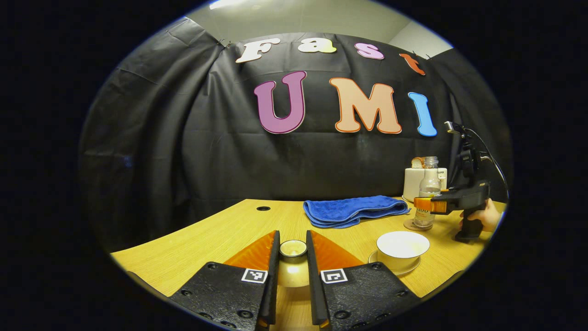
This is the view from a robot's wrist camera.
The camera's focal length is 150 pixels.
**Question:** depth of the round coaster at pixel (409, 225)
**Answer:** Around 26.7 centimetres.

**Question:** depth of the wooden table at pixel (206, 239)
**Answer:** Around 24.8 centimetres.

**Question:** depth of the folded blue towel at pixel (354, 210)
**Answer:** Around 38.6 centimetres.

